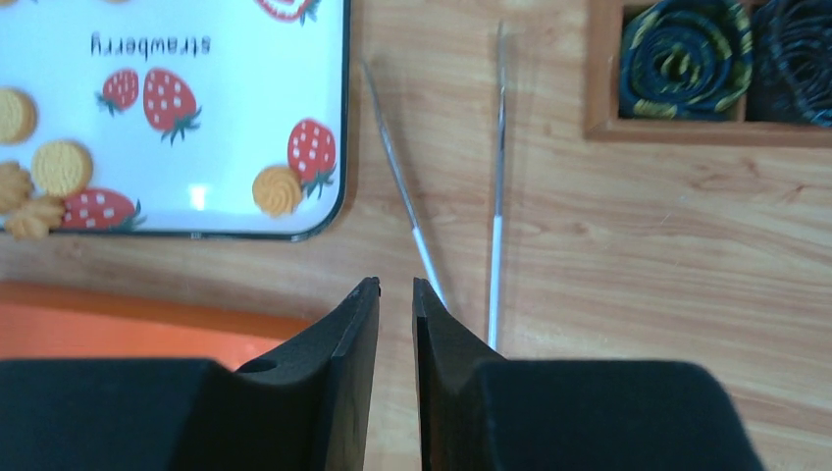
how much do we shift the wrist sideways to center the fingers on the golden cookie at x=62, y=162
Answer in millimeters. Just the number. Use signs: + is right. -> -293
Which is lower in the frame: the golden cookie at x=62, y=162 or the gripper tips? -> the gripper tips
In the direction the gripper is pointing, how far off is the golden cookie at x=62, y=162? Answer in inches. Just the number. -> 7.6
